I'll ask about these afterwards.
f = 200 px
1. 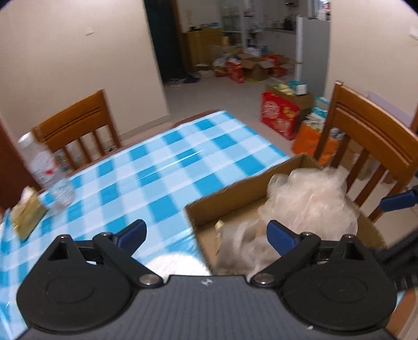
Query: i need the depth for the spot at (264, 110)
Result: 1.79 m
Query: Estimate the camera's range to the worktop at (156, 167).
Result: 0.48 m
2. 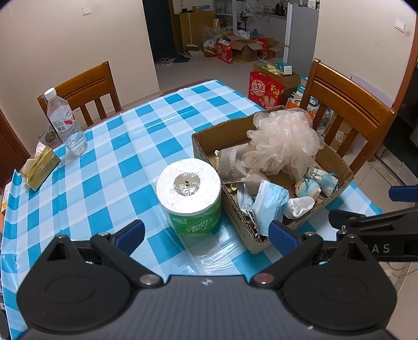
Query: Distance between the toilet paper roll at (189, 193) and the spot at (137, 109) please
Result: 0.48 m
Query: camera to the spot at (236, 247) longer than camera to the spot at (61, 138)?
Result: no
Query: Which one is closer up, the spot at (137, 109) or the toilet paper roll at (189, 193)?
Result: the toilet paper roll at (189, 193)
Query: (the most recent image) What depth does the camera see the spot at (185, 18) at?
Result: 2.67 m
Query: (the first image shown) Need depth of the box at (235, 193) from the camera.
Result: 0.32 m
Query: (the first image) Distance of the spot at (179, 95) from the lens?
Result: 2.70 m
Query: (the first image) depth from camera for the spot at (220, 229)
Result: 0.30 m
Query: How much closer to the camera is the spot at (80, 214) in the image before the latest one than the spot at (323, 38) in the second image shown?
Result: 0.74 m
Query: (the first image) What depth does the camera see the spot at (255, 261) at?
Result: 0.24 m
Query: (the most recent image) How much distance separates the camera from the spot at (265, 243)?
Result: 0.25 m
